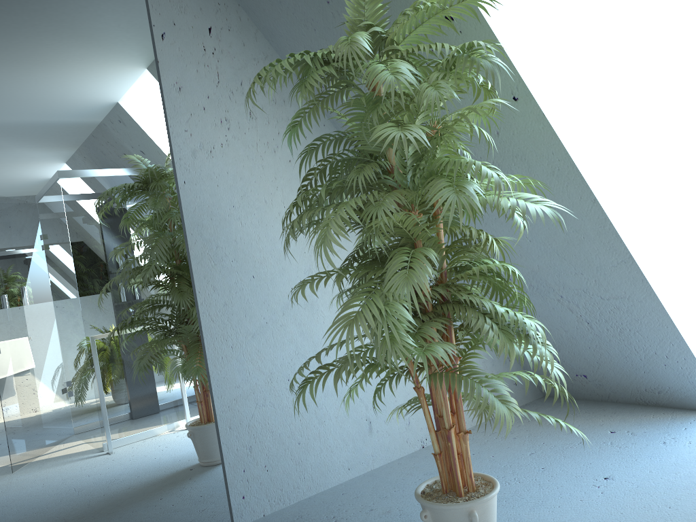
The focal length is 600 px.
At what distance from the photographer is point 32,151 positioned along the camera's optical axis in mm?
2344

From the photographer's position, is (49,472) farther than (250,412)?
No

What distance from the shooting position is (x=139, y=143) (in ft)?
8.51

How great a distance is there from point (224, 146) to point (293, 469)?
1549 mm

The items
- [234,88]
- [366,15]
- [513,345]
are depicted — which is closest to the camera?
[513,345]

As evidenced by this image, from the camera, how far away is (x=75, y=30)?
249cm

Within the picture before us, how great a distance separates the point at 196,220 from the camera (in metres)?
2.69

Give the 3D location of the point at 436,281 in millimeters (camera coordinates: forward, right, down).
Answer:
(2082, 304, 69)

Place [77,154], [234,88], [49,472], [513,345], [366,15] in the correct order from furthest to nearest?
[234,88]
[77,154]
[49,472]
[366,15]
[513,345]

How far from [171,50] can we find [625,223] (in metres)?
2.17

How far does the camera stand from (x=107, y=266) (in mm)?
2462

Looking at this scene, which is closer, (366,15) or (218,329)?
(366,15)

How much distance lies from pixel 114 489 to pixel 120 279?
835mm

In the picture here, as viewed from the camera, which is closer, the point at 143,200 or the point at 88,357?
the point at 88,357

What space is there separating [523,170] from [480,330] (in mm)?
1130

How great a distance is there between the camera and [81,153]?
245 centimetres

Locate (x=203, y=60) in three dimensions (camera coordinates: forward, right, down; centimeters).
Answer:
(279, -67, -93)

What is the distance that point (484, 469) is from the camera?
285 cm

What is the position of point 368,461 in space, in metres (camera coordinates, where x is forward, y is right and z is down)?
(3.09, 0.10, 1.03)

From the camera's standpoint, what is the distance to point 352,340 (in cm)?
160

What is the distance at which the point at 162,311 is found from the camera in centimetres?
257

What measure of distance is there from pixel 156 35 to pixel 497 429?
2696 mm

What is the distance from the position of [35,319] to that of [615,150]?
2.51 m
